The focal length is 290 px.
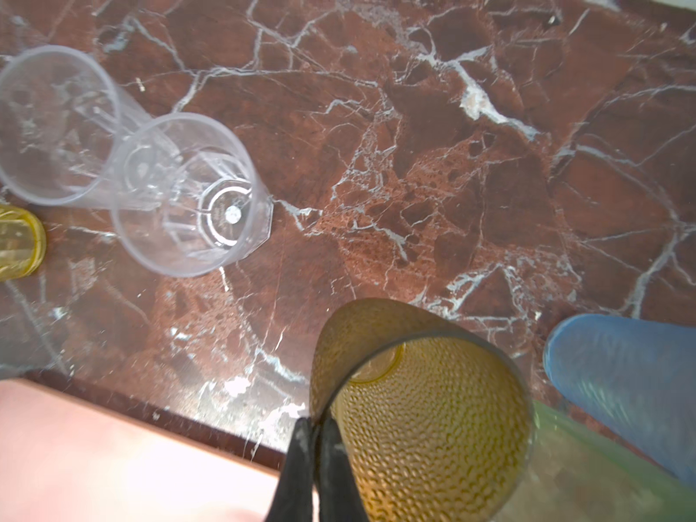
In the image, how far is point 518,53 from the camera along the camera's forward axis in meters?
0.251

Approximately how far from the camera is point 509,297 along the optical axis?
254 millimetres

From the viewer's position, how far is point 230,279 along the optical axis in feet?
0.796

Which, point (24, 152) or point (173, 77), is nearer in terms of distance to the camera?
point (24, 152)

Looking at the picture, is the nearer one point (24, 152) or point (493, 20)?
point (24, 152)

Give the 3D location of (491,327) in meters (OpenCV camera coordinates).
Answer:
(0.113, 0.050, 0.254)

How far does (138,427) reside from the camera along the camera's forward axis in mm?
232

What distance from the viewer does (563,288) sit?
256mm

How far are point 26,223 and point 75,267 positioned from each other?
2.01 inches

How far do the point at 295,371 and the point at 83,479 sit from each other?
21.4 centimetres

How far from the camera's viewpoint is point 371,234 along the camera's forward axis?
24.8 centimetres

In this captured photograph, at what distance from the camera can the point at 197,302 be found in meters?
0.241

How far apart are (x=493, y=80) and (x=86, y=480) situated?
0.470 m

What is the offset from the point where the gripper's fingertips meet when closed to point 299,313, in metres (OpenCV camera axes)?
(-0.029, -0.009, 0.153)

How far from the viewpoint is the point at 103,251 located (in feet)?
0.778

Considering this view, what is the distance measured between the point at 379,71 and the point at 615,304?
0.831ft

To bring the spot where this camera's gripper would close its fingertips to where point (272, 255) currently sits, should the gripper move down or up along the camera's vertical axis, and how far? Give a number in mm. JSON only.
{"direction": "up", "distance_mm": 56}

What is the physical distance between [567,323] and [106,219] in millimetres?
390

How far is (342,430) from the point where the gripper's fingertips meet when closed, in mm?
52

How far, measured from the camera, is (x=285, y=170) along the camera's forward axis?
0.799ft

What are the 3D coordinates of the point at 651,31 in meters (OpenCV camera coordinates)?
(0.226, -0.163, 0.256)

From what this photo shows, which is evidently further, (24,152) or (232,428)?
(232,428)

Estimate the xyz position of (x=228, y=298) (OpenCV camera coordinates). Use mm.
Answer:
(-104, 30, 243)

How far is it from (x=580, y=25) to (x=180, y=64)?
12.63 inches

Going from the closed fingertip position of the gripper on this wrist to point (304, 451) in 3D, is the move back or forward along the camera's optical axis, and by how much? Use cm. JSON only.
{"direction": "back", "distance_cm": 1.8}
